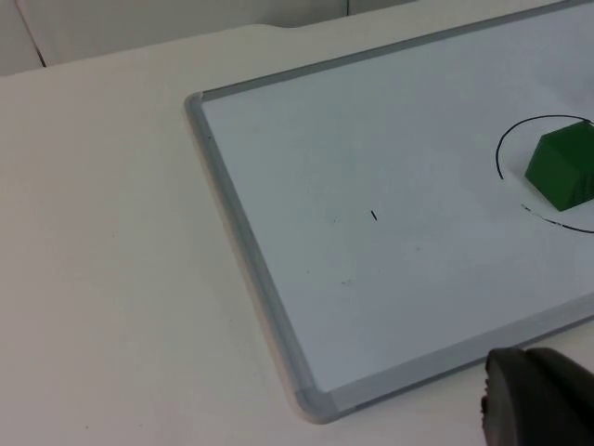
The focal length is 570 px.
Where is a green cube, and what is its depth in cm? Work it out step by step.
Position in the image: (560, 171)
Edges: (559, 130), (559, 210)
Apparent size = 210 - 130 = 80 px
True size: about 6.8 cm
Distance = focal length * true size / apparent size = 570 * 6.8 / 80 = 48.5 cm
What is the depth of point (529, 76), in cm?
62.9
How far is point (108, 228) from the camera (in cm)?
51.1
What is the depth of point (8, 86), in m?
0.658
